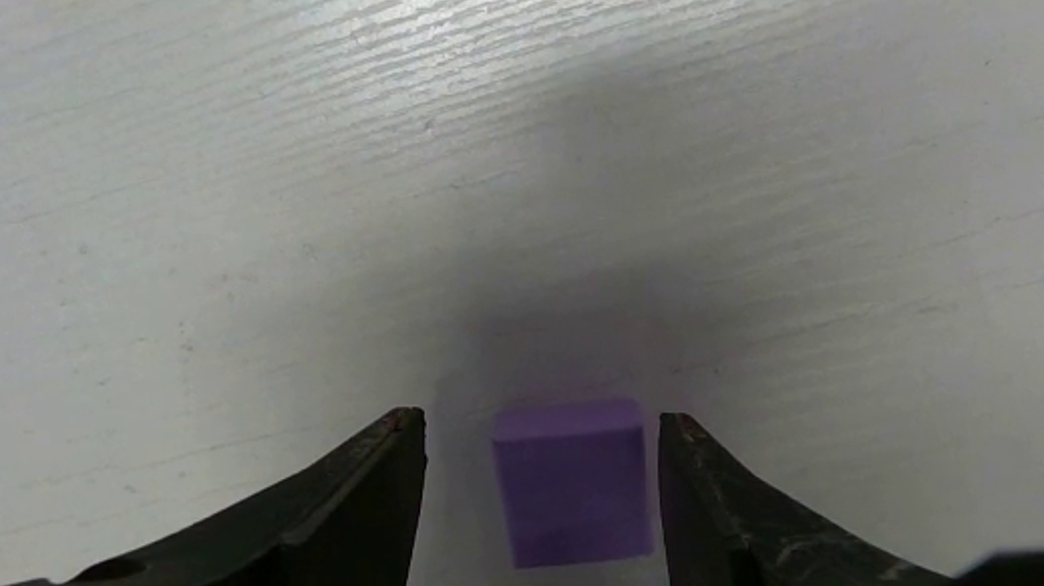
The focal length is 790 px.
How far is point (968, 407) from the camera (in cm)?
16.3
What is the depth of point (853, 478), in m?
0.168
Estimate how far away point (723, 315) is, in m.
0.157
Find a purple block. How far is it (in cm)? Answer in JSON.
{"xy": [570, 462], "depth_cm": 15.3}
